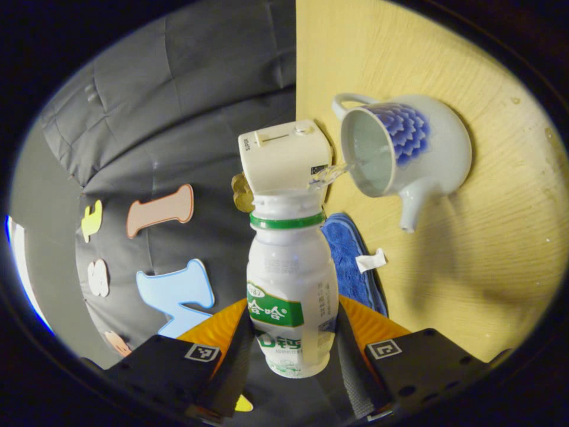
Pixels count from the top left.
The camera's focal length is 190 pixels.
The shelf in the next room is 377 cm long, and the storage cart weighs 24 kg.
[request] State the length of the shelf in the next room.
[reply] It is 377 cm.
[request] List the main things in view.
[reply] There is a white bottle, a cream appliance, a teapot, a blue cloth, flat coloured shapes, a wooden surface and a gripper.
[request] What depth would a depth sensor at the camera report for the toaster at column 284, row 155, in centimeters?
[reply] Approximately 31.2 cm.
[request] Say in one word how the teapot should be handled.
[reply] Gently
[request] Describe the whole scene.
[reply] A gripper holds a white bottle with a green label in front of a cream-coloured box-like appliance. To the right, an open teapot with a blue pattern and a blue cloth rest on a light wooden surface. To the left, colourful flat letter-like shapes lie against a dark, creased surface.
